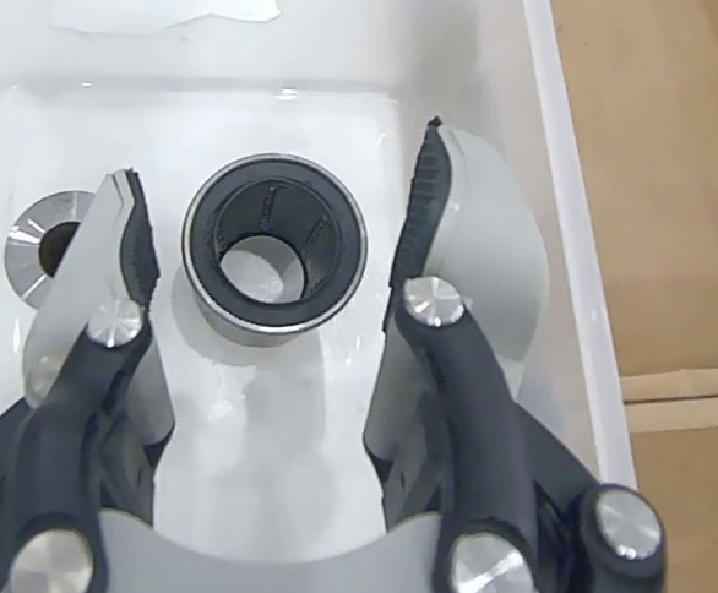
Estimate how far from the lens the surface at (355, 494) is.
22.7 centimeters
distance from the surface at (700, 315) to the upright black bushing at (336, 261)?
18.1 centimeters
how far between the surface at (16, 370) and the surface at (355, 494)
13.0 centimeters
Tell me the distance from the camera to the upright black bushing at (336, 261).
16.7 centimeters
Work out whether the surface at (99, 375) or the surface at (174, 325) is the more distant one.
the surface at (174, 325)
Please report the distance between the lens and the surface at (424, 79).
23.1 centimeters
